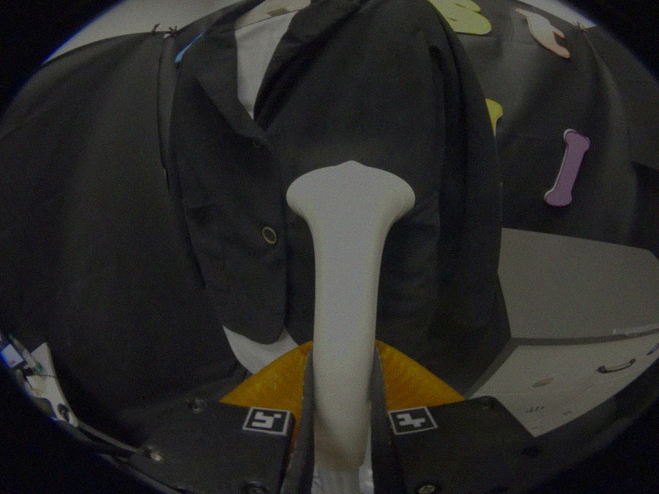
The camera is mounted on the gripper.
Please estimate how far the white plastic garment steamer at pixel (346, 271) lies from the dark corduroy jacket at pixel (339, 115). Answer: 0.178 m
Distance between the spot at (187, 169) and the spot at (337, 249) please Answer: 0.294 m
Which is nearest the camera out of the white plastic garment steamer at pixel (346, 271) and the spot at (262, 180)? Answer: The white plastic garment steamer at pixel (346, 271)
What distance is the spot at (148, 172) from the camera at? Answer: 0.736 m
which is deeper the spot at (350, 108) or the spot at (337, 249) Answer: The spot at (350, 108)
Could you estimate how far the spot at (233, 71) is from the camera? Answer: 0.217 m
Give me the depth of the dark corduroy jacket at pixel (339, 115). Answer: 0.210 m
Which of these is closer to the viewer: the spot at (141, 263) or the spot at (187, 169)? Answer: The spot at (187, 169)
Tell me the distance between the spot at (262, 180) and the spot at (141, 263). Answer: 0.867 m
